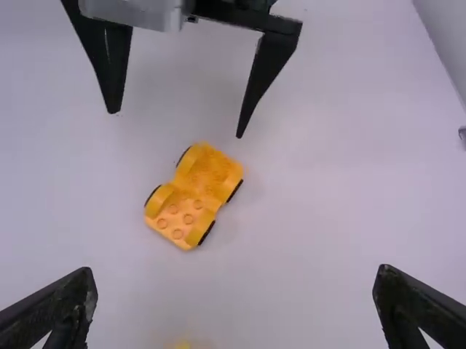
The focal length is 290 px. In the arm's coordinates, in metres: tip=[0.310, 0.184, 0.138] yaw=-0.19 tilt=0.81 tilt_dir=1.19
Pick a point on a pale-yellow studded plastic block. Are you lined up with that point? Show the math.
Pale-yellow studded plastic block: at (183, 206)
Spot straight below the gripper: (199, 279)
Error right in the picture ≈ -0.017 m
Error up in the picture ≈ 0.061 m
Picture right, in the arm's axes = (cos(yaw), sin(yaw)) = (cos(-0.19), sin(-0.19)) = (0.982, -0.189)
Picture up, in the arm's axes = (-sin(yaw), cos(yaw)) = (0.189, 0.982)
Move = error right × picture right + error up × picture up = -0.017 × (0.982, -0.189) + 0.061 × (0.189, 0.982) = (-0.005, 0.063) m
New position = tip + move = (0.310, 0.184) + (-0.005, 0.063) = (0.305, 0.247) m
Length of the move = √((-0.005)² + 0.063²) = 0.063 m
Lined up (within 0.02 m)? 0.063 ≥ 0.02, so no
